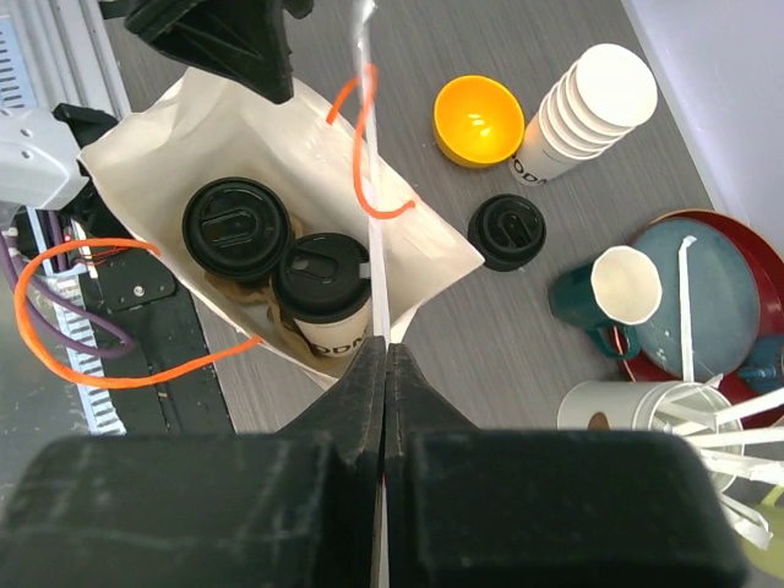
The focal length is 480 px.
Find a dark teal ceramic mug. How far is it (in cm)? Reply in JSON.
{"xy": [610, 293], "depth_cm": 51.7}
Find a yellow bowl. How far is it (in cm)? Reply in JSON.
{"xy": [478, 115], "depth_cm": 59.5}
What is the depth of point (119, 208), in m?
0.299
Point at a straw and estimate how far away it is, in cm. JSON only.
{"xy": [687, 349], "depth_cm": 59.3}
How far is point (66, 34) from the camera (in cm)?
53.5
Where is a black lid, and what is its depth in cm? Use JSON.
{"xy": [507, 232], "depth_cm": 56.0}
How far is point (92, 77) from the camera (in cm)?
53.2
